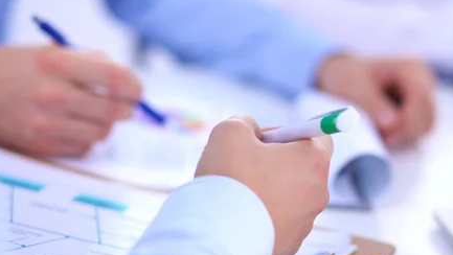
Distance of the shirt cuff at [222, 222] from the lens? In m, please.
0.640

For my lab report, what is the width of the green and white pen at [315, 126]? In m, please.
0.013

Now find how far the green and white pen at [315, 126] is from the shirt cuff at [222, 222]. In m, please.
0.103

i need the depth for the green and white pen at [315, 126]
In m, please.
0.697

